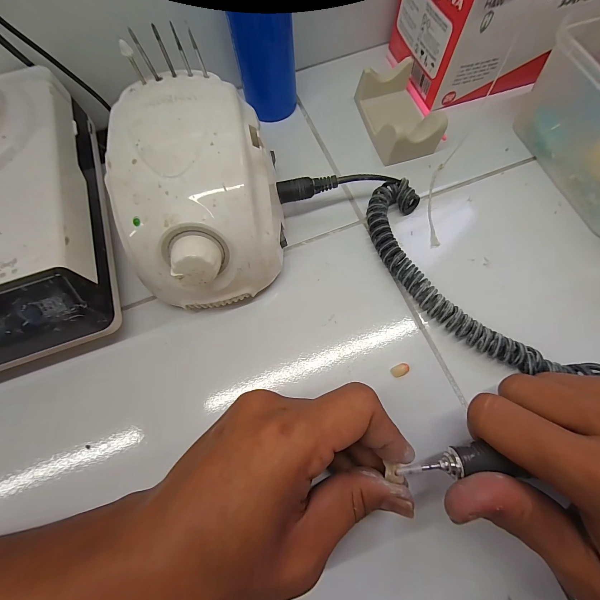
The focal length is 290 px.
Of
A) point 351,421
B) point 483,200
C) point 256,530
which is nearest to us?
point 256,530

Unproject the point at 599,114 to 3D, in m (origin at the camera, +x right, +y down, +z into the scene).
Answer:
(0.198, -0.123, 0.191)

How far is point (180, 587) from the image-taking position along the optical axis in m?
0.11

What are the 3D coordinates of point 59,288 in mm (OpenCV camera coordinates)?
(-136, -7, 163)

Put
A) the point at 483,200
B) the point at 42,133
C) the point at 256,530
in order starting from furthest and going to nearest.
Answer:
the point at 483,200 > the point at 42,133 > the point at 256,530

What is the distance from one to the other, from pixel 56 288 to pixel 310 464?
0.541 feet

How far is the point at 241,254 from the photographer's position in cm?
18.1

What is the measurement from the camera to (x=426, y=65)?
0.838ft

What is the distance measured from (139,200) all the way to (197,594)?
0.19 m

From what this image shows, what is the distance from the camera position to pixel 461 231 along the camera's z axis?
232 millimetres

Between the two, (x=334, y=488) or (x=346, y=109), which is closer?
(x=334, y=488)

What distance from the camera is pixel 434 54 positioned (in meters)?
0.24

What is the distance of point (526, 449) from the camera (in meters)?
0.13

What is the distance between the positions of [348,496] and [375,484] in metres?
0.01

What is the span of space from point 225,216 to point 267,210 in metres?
0.03

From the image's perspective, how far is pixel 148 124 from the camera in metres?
0.17

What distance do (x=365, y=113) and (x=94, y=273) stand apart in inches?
10.38

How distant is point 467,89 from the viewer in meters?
0.26

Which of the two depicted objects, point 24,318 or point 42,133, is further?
point 42,133

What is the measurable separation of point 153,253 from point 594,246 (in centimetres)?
32.4

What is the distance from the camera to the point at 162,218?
16.4cm

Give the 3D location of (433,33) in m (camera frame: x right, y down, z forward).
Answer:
(0.110, -0.218, 0.236)
